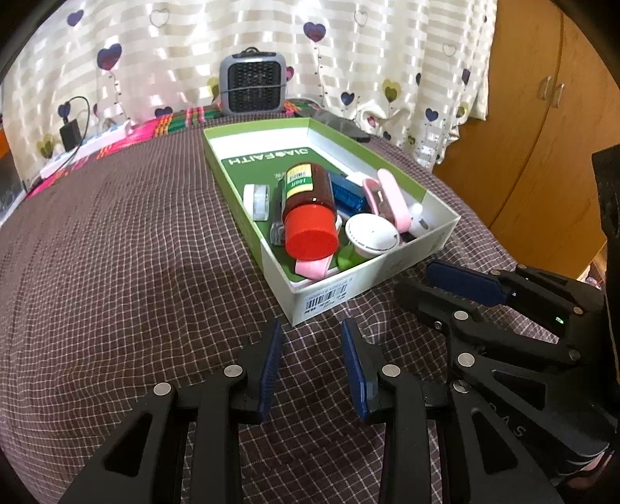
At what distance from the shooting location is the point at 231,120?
1.119 feet

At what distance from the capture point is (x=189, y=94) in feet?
1.310

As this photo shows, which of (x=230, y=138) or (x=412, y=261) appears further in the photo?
(x=230, y=138)

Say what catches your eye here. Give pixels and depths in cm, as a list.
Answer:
- small white jar (258,200): 15.9 cm
- brown bottle (308,194): 11.8 cm

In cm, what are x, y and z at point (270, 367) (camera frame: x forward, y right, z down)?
(8.2, -1.4, 3.9)

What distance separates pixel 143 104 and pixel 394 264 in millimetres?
599

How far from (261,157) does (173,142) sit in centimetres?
16.7

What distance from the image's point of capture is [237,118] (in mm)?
343

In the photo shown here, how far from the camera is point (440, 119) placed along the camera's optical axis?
603 mm

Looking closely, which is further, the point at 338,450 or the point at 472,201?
the point at 472,201

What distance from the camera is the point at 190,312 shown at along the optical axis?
0.412ft

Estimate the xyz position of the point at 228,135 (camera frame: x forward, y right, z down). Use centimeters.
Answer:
(24.0, -9.5, -14.9)

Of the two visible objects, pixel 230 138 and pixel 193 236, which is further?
pixel 230 138

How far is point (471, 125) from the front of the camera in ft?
1.995

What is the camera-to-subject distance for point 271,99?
0.341m

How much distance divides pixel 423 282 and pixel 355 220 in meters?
0.069

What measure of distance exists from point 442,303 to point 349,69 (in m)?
0.651

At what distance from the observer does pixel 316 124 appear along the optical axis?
0.270 meters
